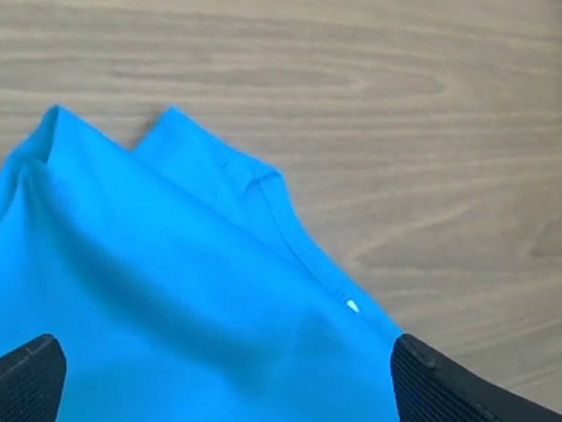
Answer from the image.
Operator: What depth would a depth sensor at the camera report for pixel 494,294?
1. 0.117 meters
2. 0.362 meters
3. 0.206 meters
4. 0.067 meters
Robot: 2
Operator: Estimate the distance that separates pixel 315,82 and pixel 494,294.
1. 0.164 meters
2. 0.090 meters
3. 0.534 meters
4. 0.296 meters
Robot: 1
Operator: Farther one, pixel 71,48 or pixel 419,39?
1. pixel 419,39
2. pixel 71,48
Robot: 1
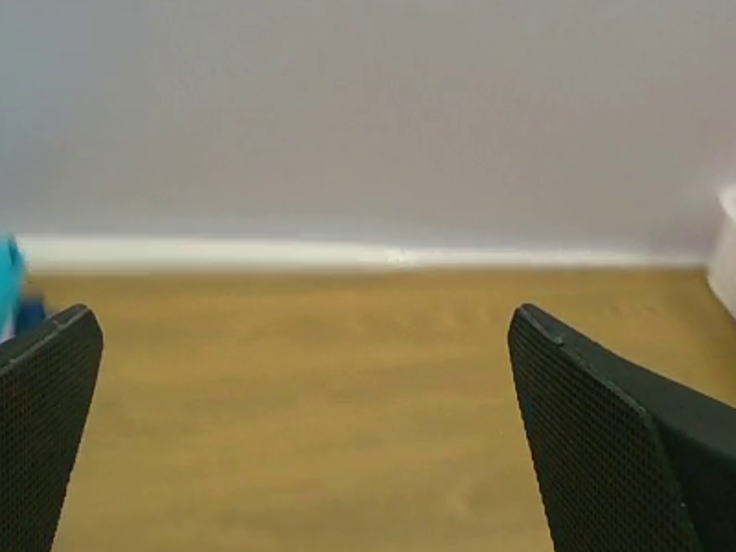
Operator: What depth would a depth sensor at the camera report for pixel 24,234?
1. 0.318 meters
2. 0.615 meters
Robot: 2
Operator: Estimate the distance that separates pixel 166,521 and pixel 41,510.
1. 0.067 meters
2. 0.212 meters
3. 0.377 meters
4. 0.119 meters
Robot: 3
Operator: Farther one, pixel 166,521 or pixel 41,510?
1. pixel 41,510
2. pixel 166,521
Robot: 2
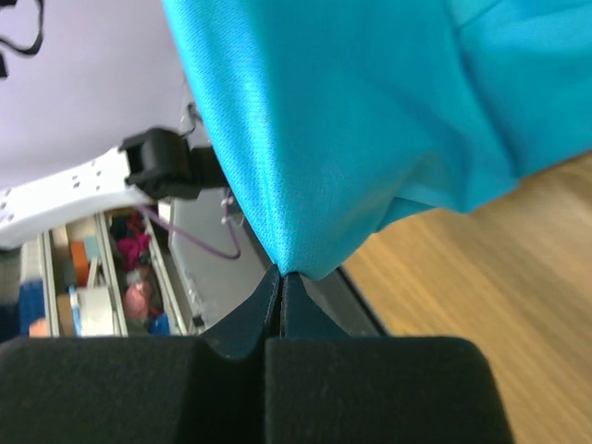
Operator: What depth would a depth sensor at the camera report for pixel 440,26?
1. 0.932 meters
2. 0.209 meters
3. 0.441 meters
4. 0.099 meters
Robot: 2
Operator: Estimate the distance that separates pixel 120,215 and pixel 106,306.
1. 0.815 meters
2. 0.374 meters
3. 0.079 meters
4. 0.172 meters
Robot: 1
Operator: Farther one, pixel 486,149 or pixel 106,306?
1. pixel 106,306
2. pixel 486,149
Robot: 1
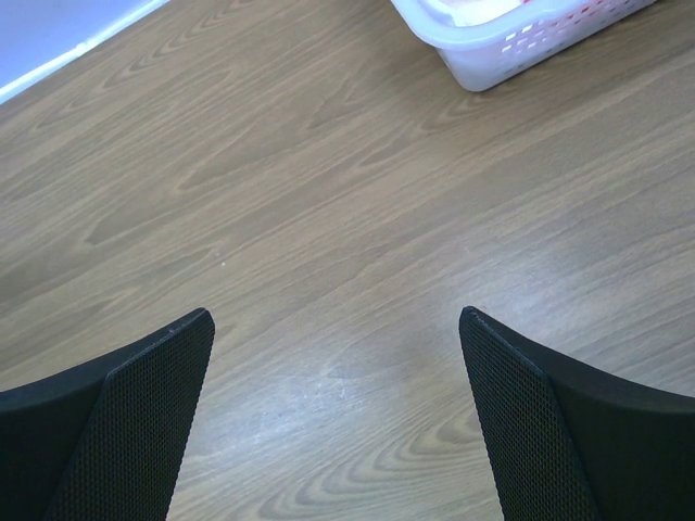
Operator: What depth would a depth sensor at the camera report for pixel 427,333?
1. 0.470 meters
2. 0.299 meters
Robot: 2
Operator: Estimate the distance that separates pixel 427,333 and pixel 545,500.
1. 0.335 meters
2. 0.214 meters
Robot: 2
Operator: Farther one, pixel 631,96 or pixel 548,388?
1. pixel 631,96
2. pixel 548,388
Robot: 1
